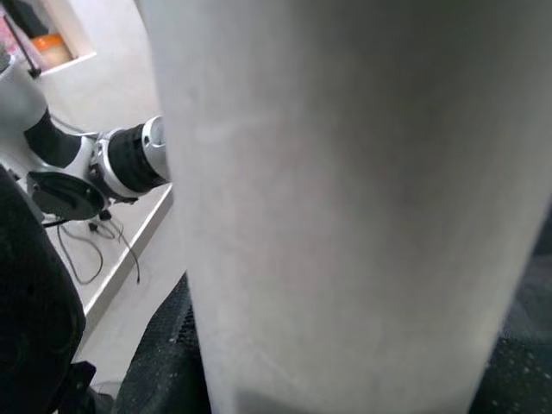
[request] The point at (168, 320) is how far from the camera? (Unit: cm) Return JSON.
[reply] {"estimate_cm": 6.8}
[request] how much deeper in the frame is the point at (47, 188) than the point at (400, 347)
(Unit: cm) Return JSON.
[reply] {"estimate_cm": 25.2}
[request] Depth of the point at (66, 168) from the viewer? (Unit: cm) Return JSON.
[reply] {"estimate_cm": 31.2}
[request] Is the camera closer to the point at (203, 359) than to the point at (129, 172)? Return JSON.
[reply] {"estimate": true}
[request] For this image, is the point at (148, 170) less than 60 centimetres away from the camera? Return JSON.
[reply] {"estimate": true}
[request] What is the distance between the point at (203, 359) and the point at (168, 320), measured point to point? (Unit: cm) Return JSON.
[reply] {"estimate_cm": 1.0}
